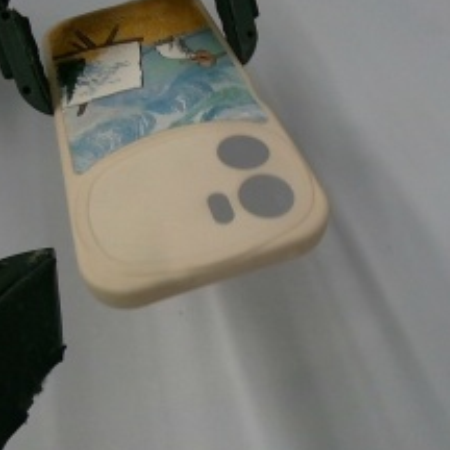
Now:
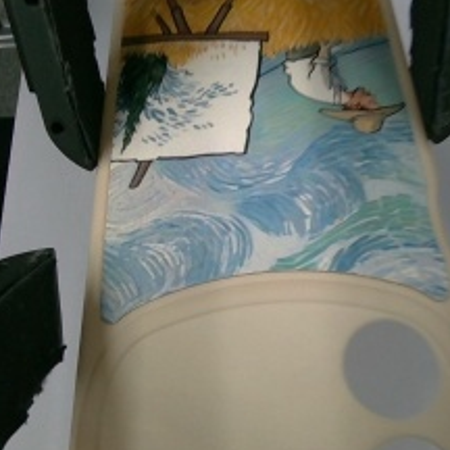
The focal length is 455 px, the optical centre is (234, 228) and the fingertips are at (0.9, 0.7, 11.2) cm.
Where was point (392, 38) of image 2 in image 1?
[212, 27]
